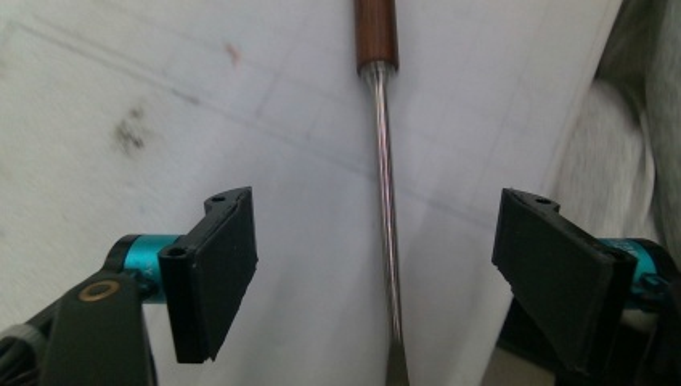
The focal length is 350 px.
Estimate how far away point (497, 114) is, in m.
0.144
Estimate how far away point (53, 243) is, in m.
0.142
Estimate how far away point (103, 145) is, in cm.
14.8
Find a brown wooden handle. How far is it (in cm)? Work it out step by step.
Pixel: (370, 50)
Edges: (355, 36), (395, 34)
Apparent span = sqrt((395 - 355)^2 + (36 - 34)^2) = 40 px
True span: about 1.6 cm
Distance = focal length * true span / apparent span = 350 * 1.6 / 40 = 14.0 cm
